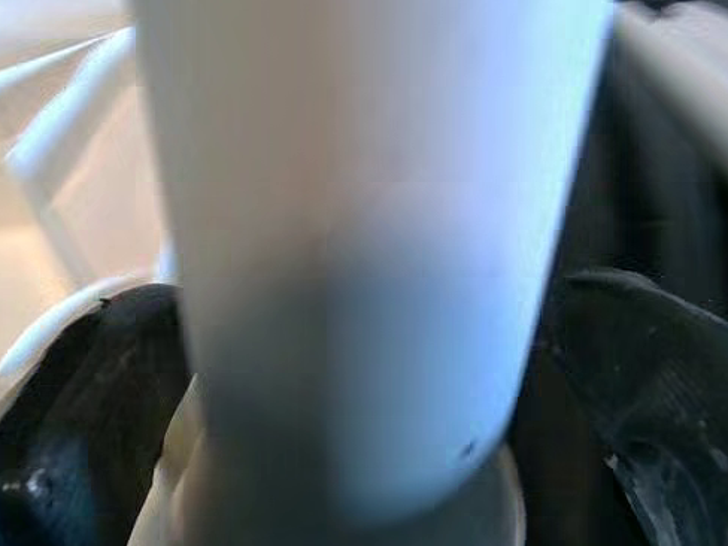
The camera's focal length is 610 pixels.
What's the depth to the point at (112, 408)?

~6.5 cm

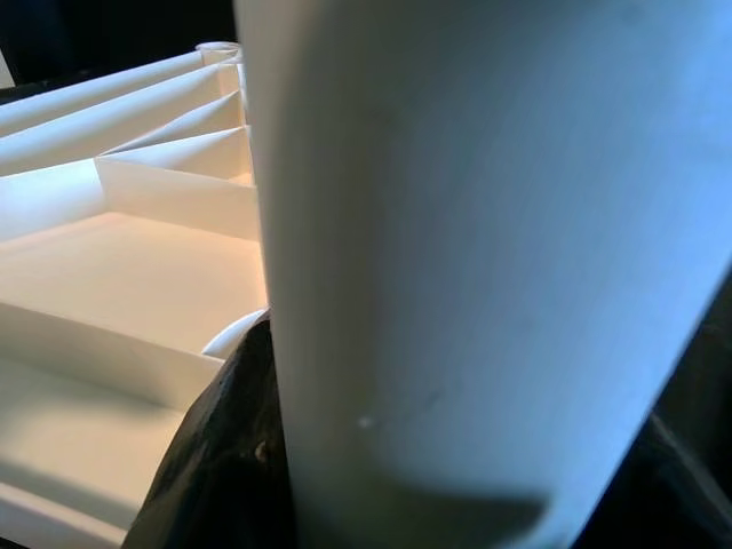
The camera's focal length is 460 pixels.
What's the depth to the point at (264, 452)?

~5.7 cm

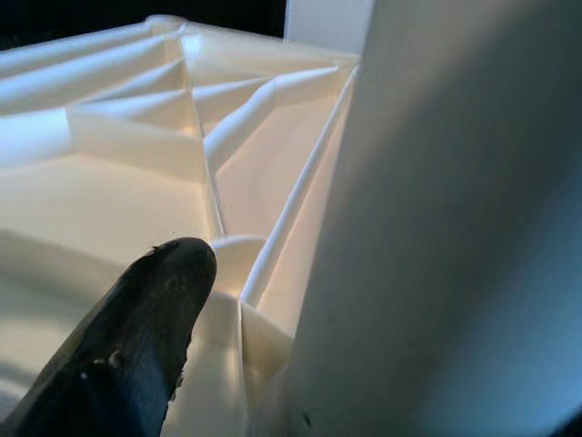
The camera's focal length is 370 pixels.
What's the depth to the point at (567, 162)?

~4.3 cm

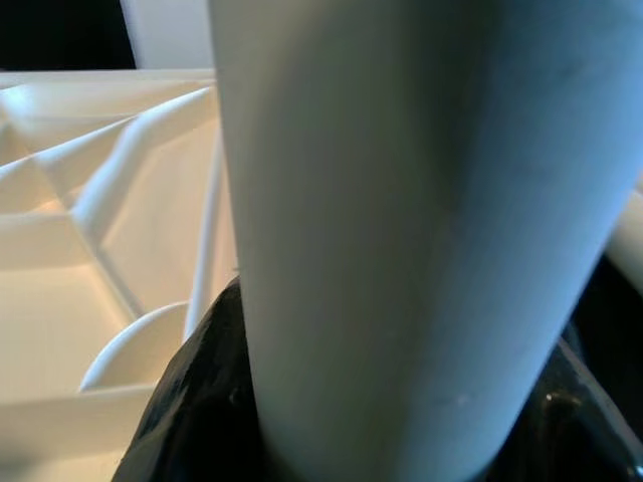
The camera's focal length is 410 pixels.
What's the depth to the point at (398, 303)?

~5.3 cm

